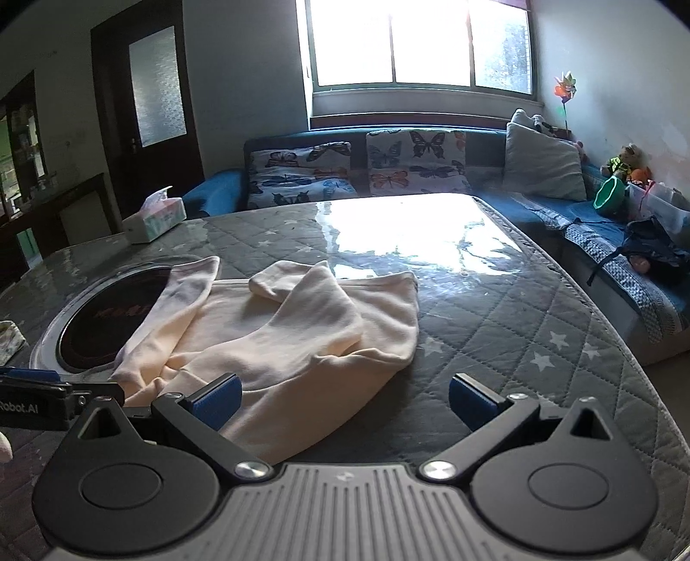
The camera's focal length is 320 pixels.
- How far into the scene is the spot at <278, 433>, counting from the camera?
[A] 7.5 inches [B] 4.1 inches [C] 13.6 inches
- [A]
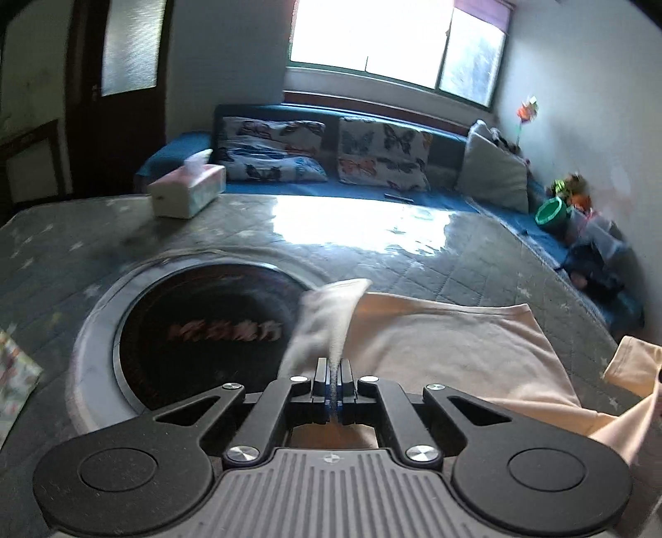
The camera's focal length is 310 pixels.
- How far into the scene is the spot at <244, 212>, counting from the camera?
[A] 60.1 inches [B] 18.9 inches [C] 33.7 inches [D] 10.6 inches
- [B]
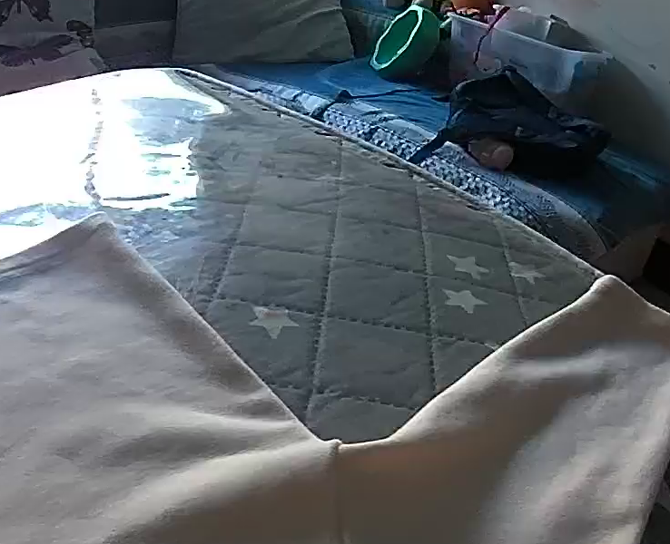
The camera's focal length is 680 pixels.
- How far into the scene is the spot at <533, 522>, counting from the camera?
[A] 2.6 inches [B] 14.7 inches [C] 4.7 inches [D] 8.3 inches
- [D]
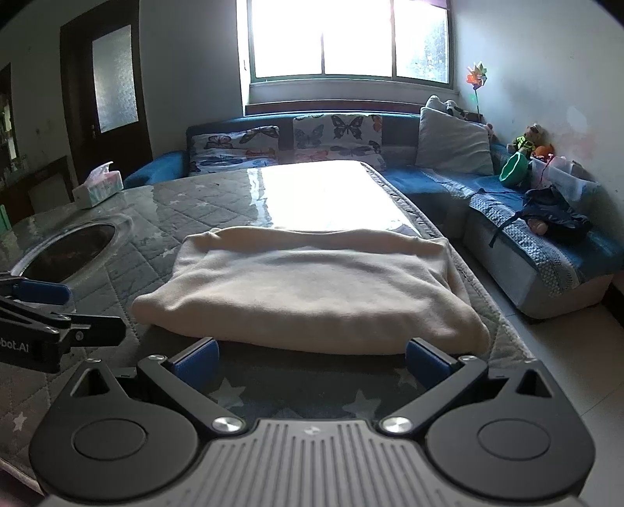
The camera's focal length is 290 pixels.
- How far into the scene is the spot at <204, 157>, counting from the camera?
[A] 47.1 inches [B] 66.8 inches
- [B]
